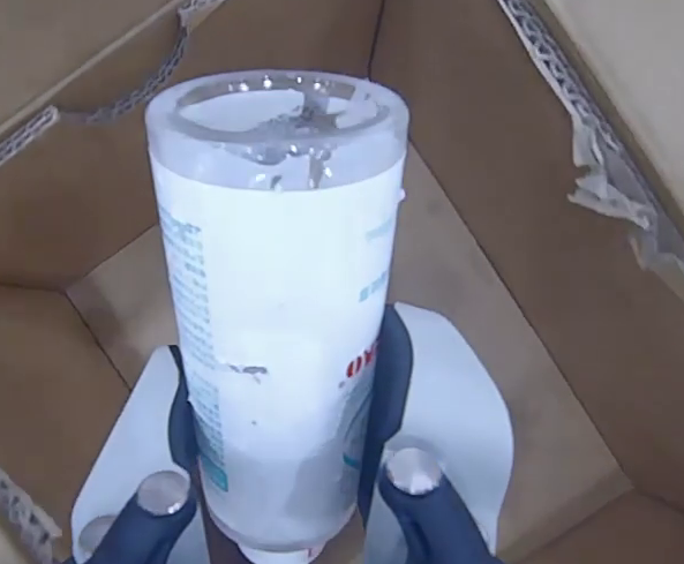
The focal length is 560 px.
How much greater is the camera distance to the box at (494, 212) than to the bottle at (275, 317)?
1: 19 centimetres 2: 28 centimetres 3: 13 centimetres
1

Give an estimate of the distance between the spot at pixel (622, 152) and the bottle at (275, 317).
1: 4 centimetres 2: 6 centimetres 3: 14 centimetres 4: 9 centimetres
3

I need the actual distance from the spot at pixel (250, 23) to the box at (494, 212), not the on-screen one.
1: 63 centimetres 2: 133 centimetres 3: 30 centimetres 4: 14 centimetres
4

